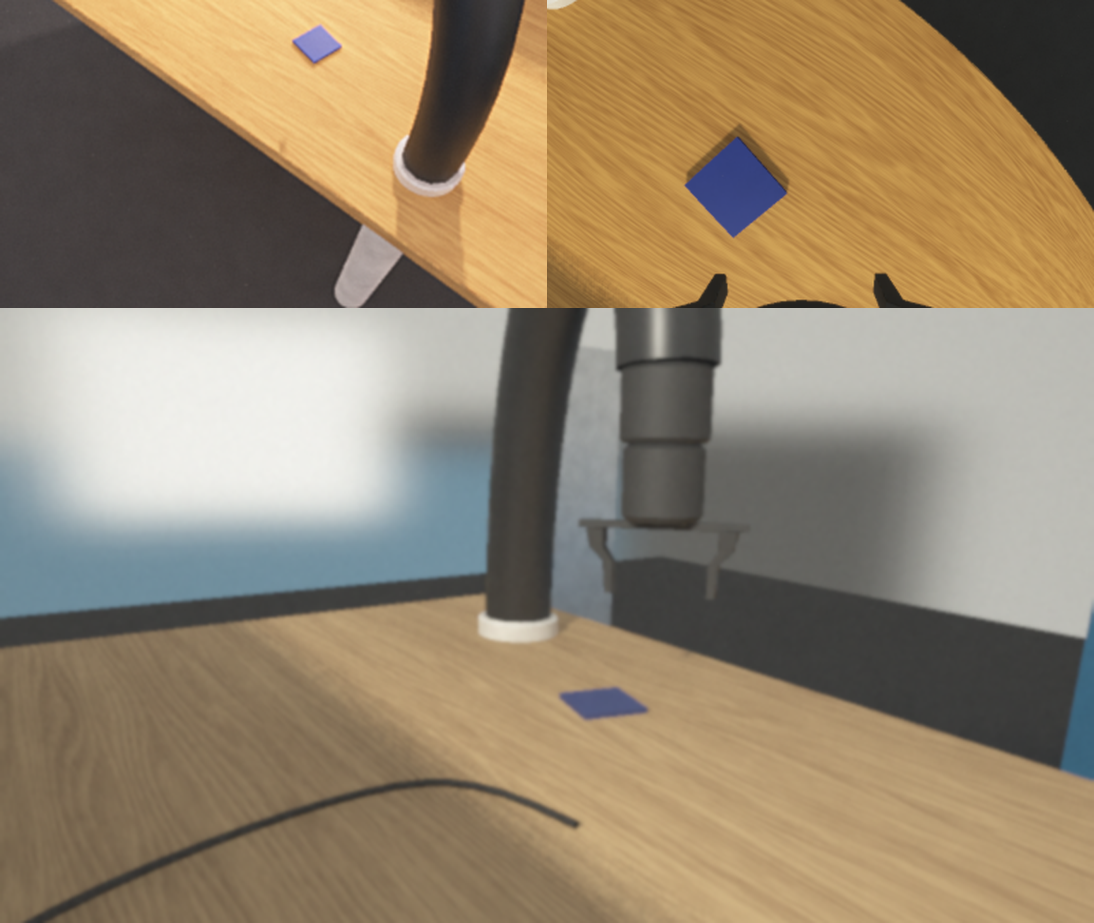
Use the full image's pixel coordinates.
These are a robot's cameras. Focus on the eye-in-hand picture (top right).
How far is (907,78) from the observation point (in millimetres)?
242

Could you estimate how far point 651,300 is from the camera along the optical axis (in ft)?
0.832

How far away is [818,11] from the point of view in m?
0.229

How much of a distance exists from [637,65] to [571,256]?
189 millimetres

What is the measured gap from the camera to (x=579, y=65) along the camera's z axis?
21.6 centimetres

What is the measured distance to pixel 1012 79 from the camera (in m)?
1.066

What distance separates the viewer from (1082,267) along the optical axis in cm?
29.3

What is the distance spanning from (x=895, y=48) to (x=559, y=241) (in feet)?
1.102

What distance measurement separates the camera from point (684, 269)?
251 mm

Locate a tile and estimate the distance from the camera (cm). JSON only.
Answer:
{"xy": [736, 187], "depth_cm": 23.9}

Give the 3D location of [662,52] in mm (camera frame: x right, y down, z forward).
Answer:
(-116, -78, 223)

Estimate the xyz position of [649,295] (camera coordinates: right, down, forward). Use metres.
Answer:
(-0.152, 0.124, 0.253)

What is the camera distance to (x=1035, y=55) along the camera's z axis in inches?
41.67
